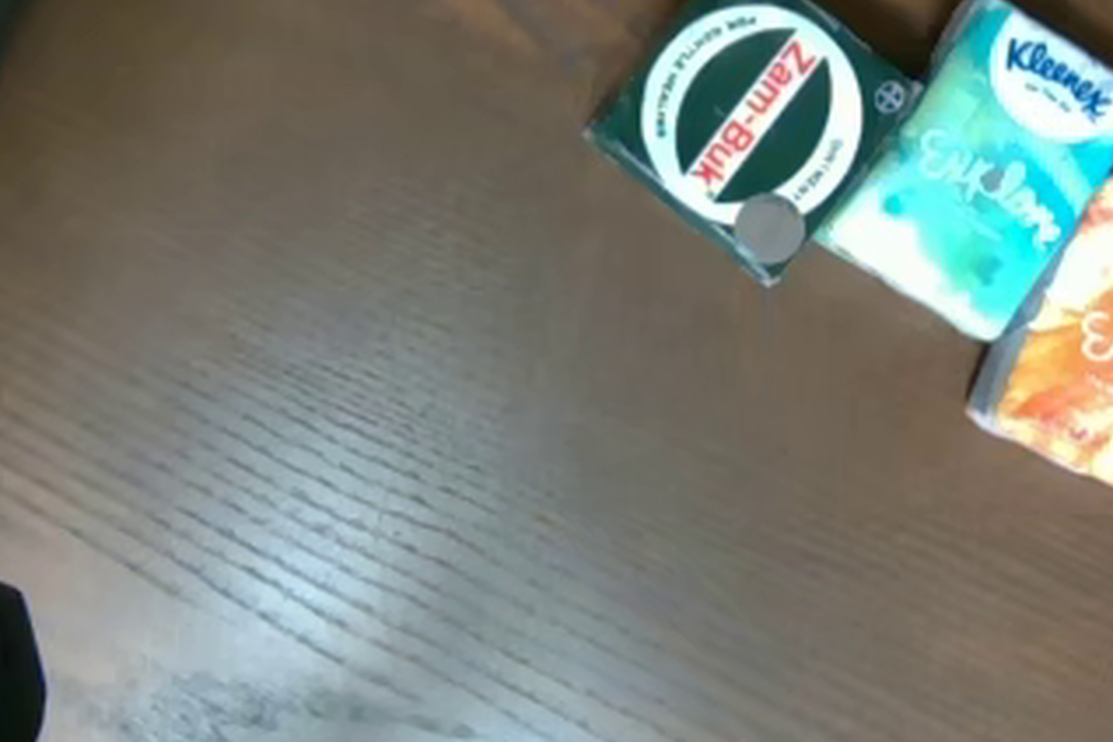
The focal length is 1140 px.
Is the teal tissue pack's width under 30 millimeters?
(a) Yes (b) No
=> b
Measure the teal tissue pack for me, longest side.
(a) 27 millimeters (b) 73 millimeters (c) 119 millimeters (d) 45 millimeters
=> b
